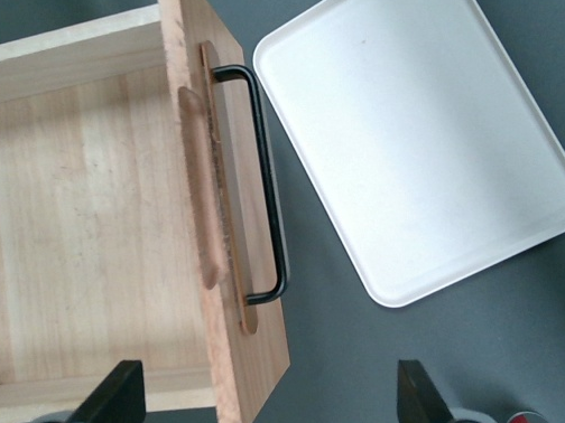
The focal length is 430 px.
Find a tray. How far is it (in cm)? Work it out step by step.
Pixel: (441, 171)
Edge pixels: (312, 179), (517, 74)
Apparent size = sqrt((517 - 312)^2 + (179 - 74)^2) = 230 px
True size: about 27.4 cm
Depth = focal length * true size / apparent size = 430 * 27.4 / 230 = 51.2 cm
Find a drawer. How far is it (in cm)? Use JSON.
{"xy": [104, 233], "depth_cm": 38.8}
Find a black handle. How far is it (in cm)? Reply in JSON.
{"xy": [229, 73], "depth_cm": 30.0}
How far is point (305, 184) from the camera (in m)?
0.559
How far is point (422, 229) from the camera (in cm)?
52.6
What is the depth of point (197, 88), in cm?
27.5
